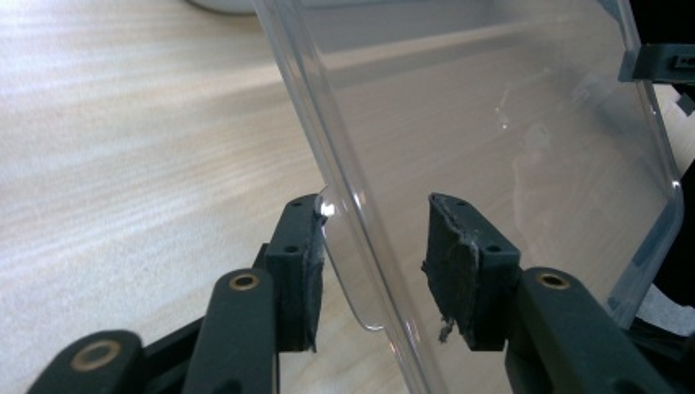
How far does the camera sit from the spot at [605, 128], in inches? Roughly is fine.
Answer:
11
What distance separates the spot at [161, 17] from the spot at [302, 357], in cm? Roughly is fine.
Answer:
15
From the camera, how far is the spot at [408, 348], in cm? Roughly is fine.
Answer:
12
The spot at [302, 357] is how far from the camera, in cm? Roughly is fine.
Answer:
12
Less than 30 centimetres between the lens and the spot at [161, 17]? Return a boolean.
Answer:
True
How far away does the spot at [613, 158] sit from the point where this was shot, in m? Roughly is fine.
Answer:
0.28
